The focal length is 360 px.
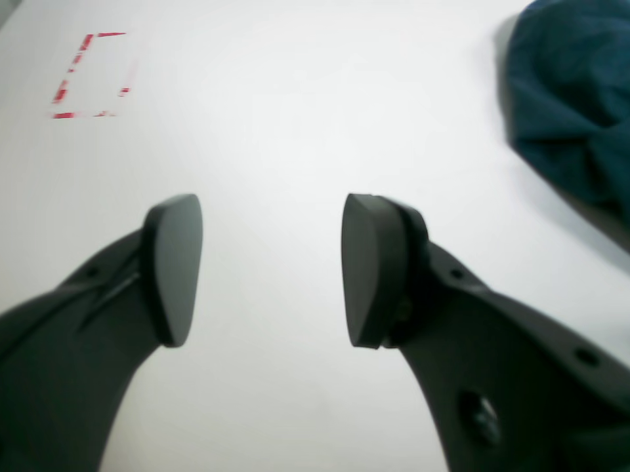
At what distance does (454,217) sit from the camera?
25.6 cm

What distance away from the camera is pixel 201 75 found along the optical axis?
0.36 m

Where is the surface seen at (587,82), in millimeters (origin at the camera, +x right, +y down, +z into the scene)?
(191, -108, 269)

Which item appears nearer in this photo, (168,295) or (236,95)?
(168,295)

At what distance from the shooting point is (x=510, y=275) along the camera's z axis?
23.3 centimetres

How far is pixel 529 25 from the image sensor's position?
314mm

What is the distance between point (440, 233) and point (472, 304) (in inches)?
7.30

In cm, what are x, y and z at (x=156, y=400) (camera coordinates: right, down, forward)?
(-9.5, 9.8, 20.3)

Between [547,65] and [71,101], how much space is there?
44.6cm

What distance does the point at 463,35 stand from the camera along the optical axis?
358mm

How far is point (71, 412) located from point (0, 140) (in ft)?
1.34

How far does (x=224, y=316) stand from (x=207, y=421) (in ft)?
0.20

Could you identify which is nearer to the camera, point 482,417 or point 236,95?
point 482,417

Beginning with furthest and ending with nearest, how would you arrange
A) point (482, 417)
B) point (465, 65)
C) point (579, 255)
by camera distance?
1. point (465, 65)
2. point (579, 255)
3. point (482, 417)

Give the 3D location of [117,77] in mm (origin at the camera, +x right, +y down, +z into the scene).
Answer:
(-219, -175, 375)

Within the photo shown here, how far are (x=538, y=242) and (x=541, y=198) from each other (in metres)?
0.04

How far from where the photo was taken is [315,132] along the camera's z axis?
30.7 centimetres

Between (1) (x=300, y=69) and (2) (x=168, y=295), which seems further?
(1) (x=300, y=69)

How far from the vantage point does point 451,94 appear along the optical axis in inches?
12.50

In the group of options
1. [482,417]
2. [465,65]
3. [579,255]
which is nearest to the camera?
[482,417]

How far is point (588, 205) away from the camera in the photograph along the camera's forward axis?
0.25 meters

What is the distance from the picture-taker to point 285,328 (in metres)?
0.22

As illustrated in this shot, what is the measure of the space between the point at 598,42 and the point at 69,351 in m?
0.36
